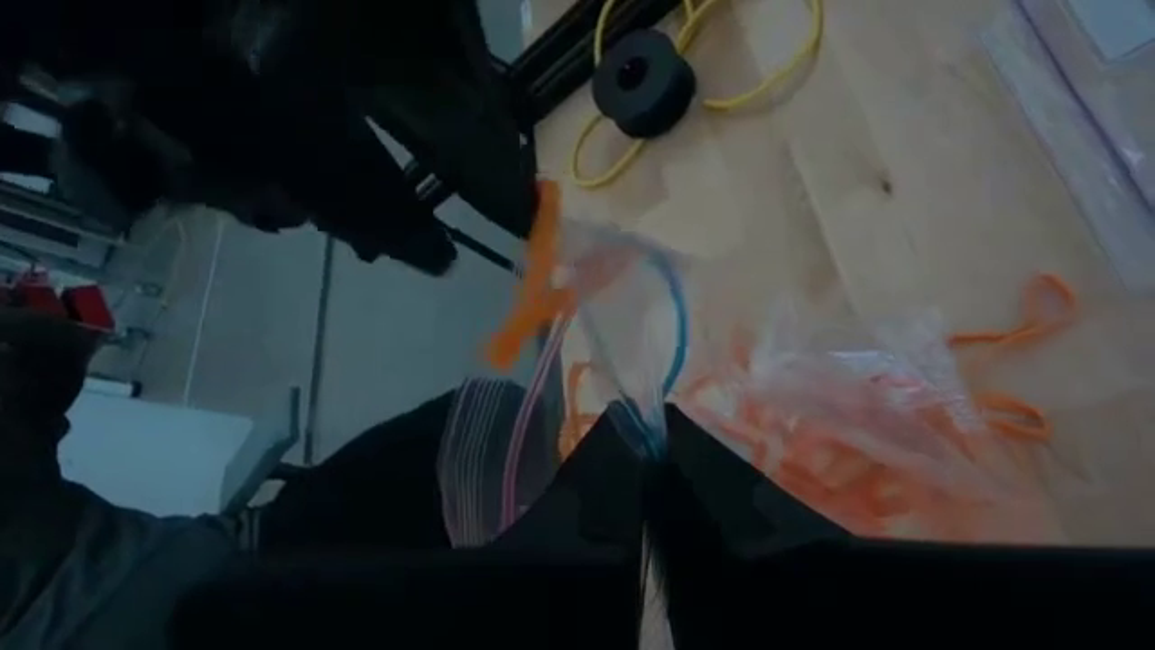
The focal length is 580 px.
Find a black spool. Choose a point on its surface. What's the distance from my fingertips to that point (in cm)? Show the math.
Where the fingertips would meet: pixel (635, 425), depth ≈ 10.9 cm
Black spool: pixel (643, 74), depth ≈ 41.5 cm
Ahead = object depth - fingertip depth = 41.5 - 10.9 = 30.6 cm
Right of the fingertips ≈ 3.5 cm
Down from the fingertips ≈ -19.8 cm
Total distance = √(ahead² + right² + down²) = √(30.6² + 3.5² + (-19.8)²) = 36.6 cm
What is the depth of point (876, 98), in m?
0.33
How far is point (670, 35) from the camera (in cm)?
44.8
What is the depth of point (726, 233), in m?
0.37
